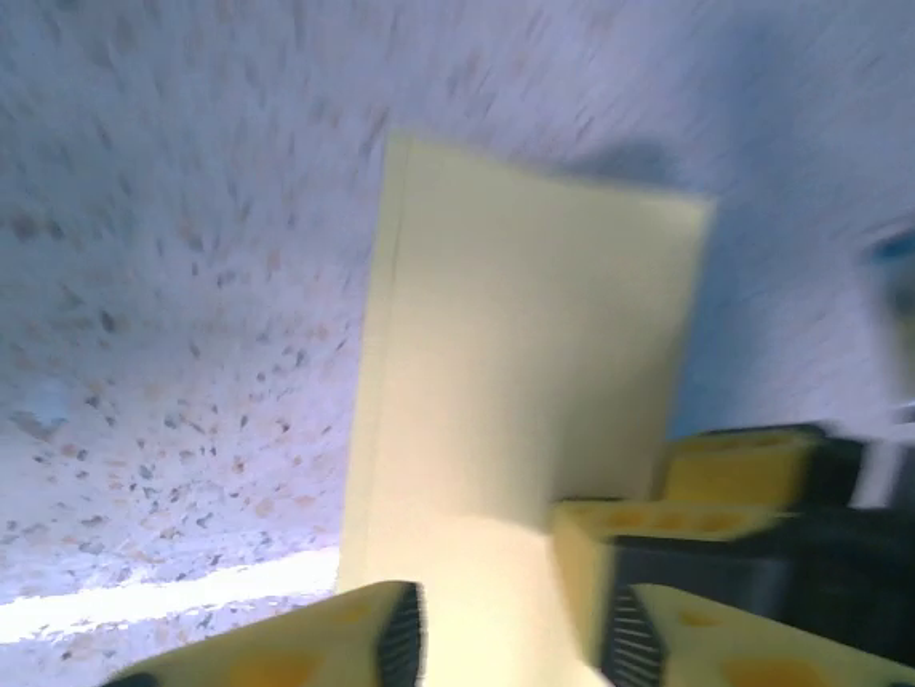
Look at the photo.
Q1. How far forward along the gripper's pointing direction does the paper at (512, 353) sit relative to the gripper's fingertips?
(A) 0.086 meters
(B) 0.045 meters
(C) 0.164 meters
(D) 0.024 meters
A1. A

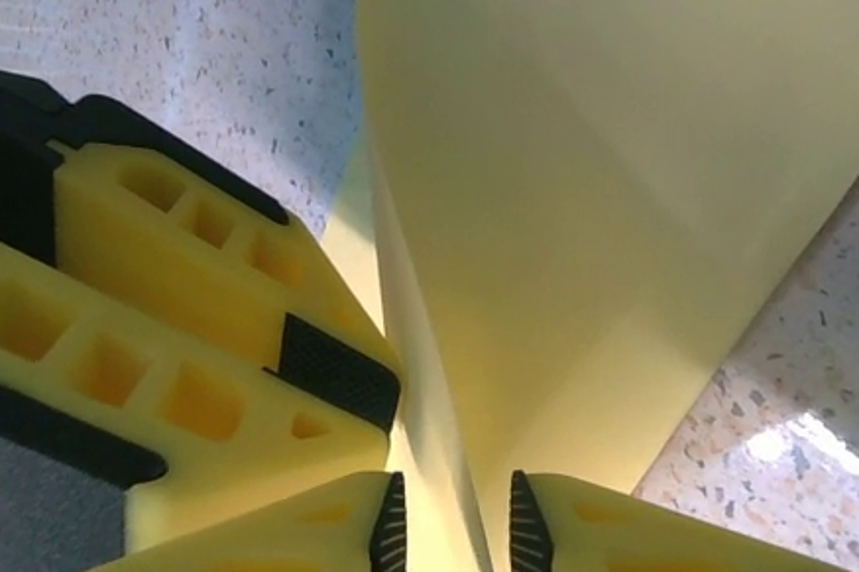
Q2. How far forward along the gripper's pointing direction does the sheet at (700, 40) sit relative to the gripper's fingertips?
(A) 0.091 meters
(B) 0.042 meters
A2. B

